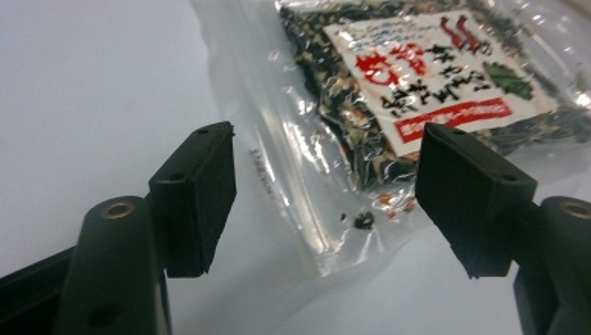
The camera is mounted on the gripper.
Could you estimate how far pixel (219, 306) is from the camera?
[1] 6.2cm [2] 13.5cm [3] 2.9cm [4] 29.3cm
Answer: [2]
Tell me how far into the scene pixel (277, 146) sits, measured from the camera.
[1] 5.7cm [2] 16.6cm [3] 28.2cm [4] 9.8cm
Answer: [2]
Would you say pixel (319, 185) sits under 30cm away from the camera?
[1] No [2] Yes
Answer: [2]
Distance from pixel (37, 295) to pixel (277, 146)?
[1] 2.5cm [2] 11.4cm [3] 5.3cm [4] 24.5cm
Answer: [2]
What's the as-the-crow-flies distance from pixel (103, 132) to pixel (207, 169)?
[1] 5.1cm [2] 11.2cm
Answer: [2]
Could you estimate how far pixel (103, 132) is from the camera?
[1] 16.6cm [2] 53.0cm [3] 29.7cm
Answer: [1]
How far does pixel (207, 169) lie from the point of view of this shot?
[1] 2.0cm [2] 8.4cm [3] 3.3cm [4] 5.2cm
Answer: [2]
